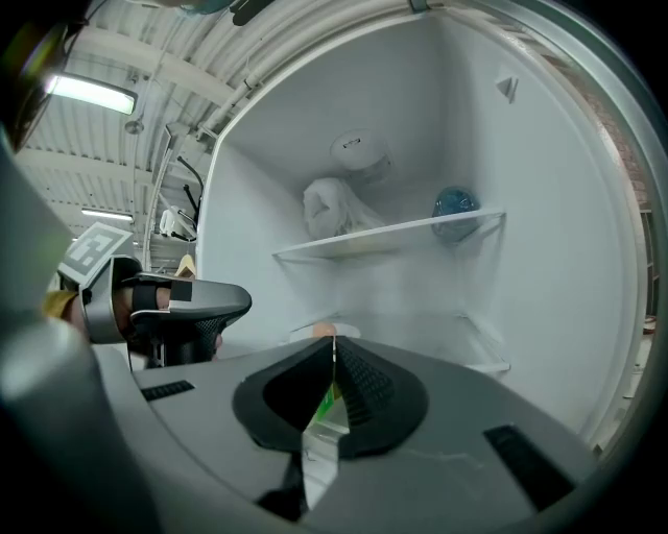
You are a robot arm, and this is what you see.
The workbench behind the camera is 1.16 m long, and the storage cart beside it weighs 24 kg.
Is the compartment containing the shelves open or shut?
The compartment is open.
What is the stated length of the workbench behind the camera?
1.16 m
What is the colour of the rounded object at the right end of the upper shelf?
The rounded object is blue.
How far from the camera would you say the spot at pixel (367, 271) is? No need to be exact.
519 mm
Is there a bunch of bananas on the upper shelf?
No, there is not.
